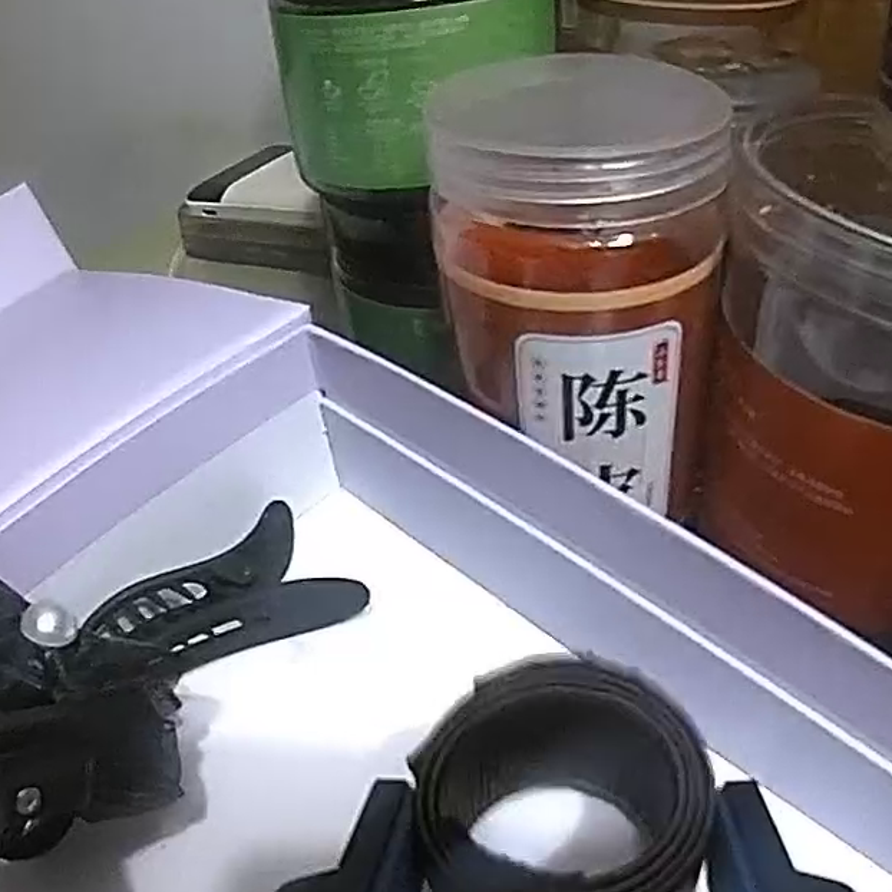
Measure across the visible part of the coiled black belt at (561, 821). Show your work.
Real size ≈ 3.7 cm
Opposite edges: (416, 834), (712, 809)
Size in pixels = √((712 − 416)² + (834 − 809)²) = 297 px
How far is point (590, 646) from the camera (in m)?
0.200
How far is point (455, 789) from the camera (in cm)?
11.9
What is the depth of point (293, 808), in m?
0.184
